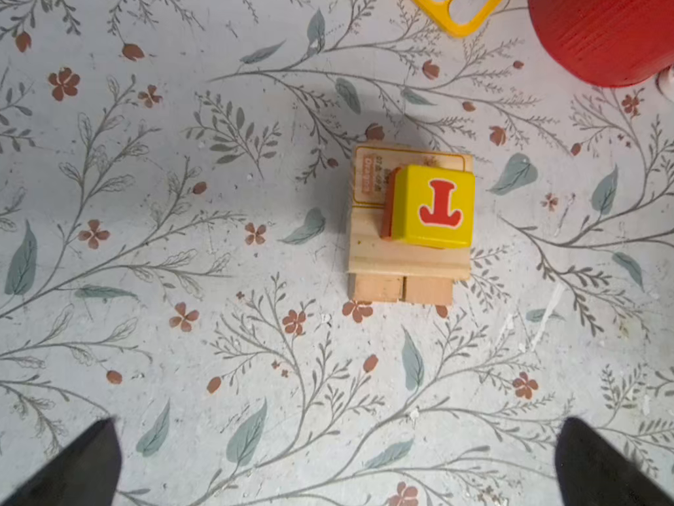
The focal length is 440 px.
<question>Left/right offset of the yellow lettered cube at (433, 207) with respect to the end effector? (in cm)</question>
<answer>4.1 centimeters to the right, more or less.</answer>
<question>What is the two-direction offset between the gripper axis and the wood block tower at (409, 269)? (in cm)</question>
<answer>You'd move 3.7 centimeters to the right and 3.6 centimeters down.</answer>
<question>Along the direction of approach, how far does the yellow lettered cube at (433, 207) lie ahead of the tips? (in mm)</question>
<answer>I'd say 96 millimeters.</answer>
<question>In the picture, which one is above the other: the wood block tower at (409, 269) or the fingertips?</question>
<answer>The wood block tower at (409, 269) appears above the fingertips in the picture.</answer>
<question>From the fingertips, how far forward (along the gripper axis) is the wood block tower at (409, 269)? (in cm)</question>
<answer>Something like 11.1 centimeters.</answer>
